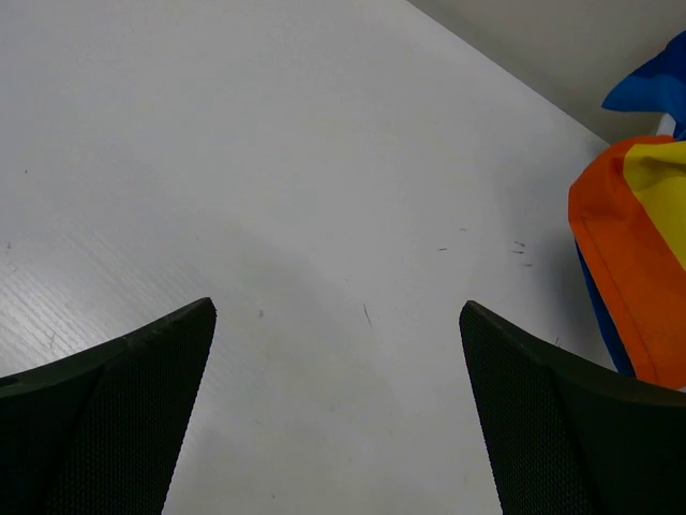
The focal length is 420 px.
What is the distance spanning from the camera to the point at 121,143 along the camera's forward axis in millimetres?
294

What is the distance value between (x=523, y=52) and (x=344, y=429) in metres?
0.56

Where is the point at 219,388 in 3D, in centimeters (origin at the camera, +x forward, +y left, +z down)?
(23.1, 7.3, 7.4)

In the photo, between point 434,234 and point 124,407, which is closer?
point 124,407

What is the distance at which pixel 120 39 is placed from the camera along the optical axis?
34.8 centimetres

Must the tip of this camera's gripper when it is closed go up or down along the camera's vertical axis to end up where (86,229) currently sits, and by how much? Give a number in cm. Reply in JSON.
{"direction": "up", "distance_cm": 3.4}

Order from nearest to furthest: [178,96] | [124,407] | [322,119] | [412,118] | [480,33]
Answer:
[124,407] → [178,96] → [322,119] → [412,118] → [480,33]

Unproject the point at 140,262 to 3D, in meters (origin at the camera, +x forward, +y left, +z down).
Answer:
(0.253, 0.128, 0.005)

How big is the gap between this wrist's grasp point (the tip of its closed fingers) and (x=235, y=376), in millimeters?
118

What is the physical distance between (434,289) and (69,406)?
268 millimetres

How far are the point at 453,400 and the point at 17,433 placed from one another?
0.821 feet

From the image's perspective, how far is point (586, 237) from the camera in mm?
303

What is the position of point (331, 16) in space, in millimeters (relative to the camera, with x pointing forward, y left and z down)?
(480, 24, -273)

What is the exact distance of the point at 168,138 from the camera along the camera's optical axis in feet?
1.01

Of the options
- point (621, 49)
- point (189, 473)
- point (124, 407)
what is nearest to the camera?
point (124, 407)

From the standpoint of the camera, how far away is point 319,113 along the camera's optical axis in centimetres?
38.2

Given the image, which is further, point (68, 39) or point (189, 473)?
point (68, 39)

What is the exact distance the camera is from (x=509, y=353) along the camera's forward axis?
102mm

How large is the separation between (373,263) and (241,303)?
10.1cm

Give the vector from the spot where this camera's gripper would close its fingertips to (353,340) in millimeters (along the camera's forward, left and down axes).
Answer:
(124, -6, 37)

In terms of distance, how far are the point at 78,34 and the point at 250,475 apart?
356mm

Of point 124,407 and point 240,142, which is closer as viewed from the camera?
point 124,407

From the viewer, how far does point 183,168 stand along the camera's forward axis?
0.983 feet

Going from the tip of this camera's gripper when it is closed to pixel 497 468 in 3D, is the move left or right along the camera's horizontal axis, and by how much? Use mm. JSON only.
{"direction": "right", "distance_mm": 44}

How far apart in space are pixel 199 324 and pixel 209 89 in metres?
0.28

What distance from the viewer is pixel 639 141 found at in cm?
32.1

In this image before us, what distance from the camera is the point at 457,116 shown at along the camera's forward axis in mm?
456
